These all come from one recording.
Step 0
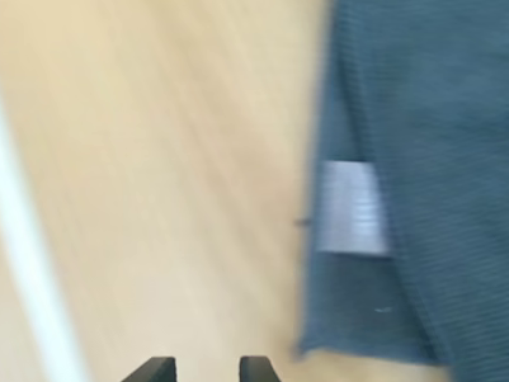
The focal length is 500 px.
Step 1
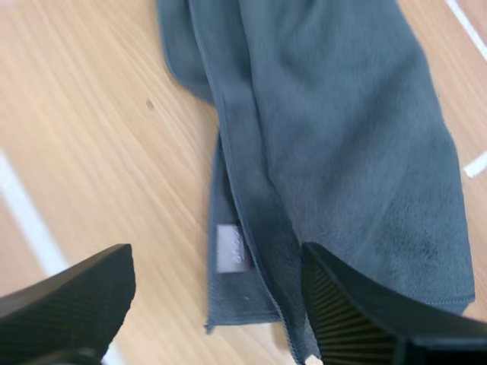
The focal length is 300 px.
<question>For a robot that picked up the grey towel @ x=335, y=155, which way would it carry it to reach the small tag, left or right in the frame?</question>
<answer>left</answer>
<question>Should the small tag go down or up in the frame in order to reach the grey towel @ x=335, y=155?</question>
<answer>up</answer>
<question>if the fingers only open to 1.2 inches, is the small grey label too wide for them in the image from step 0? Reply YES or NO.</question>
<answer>NO</answer>
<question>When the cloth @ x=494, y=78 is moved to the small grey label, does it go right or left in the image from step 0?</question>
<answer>left</answer>
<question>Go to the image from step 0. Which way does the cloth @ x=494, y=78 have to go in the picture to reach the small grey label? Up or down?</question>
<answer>down</answer>
